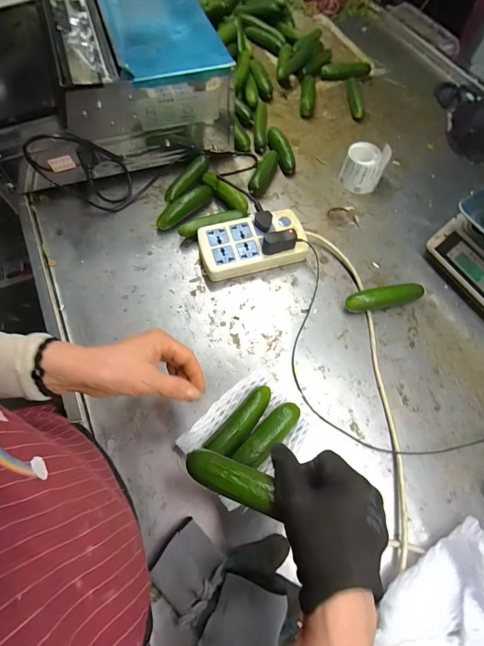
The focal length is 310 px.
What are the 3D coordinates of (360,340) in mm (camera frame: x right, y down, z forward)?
(190, 28, 494)

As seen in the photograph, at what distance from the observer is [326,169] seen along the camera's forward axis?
2.121 feet

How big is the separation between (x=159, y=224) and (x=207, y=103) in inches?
8.74

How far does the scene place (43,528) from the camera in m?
0.194

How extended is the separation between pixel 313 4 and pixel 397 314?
3.148ft

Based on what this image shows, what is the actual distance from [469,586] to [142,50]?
0.854 m

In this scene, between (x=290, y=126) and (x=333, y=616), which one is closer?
(x=333, y=616)

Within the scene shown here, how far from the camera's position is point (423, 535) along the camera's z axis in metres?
0.385

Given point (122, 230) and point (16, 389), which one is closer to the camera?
point (16, 389)

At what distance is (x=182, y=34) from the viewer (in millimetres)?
529

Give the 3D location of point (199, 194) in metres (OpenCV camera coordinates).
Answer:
(-0.080, -0.240, 0.576)

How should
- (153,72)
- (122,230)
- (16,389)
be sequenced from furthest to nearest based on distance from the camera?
(122,230) → (153,72) → (16,389)

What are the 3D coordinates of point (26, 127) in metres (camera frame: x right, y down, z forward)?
(-0.363, -0.329, 0.520)

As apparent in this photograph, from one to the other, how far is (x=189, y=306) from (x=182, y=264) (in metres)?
0.084

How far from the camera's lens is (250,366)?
0.476 meters

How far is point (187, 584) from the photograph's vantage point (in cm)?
34.2

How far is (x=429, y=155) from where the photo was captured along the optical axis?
65.8 cm

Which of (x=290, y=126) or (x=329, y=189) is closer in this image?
(x=329, y=189)

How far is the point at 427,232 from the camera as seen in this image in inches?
22.73

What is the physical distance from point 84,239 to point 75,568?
50.7 cm

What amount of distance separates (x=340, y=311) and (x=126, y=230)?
0.411 meters

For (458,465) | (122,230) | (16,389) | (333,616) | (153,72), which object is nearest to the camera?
(333,616)

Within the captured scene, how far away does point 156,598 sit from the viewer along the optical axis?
1.167 feet
